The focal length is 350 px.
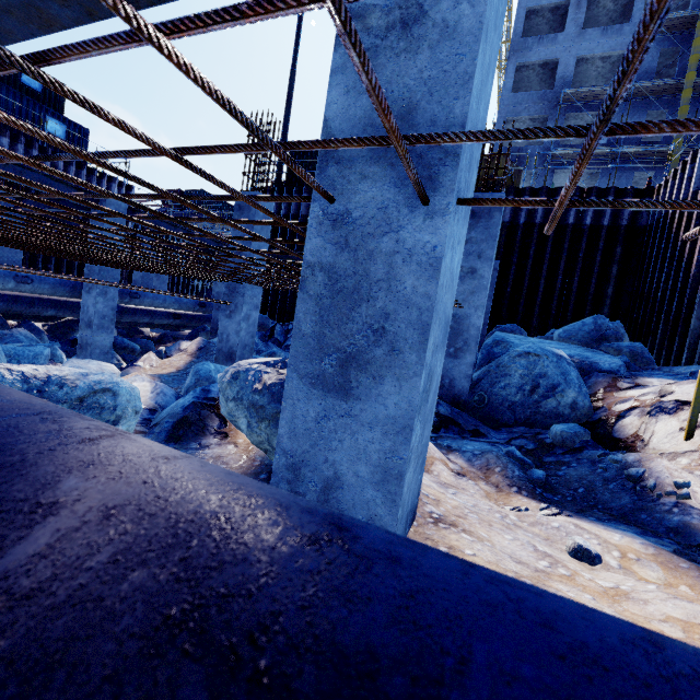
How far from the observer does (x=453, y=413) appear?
5840 mm

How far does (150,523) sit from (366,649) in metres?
0.30

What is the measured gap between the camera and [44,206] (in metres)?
11.0

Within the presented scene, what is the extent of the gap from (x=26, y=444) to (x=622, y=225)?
48.5 ft

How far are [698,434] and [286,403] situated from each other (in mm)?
5465

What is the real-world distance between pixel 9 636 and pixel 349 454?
47.3 inches

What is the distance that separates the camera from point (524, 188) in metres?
12.4

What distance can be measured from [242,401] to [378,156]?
167 centimetres

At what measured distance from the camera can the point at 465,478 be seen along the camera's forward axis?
3836mm

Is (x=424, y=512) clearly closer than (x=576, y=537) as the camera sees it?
Yes

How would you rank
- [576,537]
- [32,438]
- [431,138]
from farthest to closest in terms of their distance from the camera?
[576,537] → [431,138] → [32,438]

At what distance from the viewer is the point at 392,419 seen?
1.41m

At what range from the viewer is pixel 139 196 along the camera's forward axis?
2.05m

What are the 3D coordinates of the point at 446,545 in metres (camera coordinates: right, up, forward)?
(0.50, -1.00, 1.80)

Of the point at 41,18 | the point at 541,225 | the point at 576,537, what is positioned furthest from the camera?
the point at 541,225

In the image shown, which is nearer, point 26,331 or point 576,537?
point 576,537

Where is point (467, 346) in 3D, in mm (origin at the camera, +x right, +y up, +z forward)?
(2030, 66, 6043)

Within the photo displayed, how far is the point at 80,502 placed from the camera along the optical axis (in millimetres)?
471

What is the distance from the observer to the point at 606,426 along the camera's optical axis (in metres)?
5.21

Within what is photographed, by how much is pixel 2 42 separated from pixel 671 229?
13411mm

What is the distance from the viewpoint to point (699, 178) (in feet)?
27.8

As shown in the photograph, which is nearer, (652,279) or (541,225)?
(652,279)

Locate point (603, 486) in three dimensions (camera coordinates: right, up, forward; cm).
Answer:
(272, -146, 376)
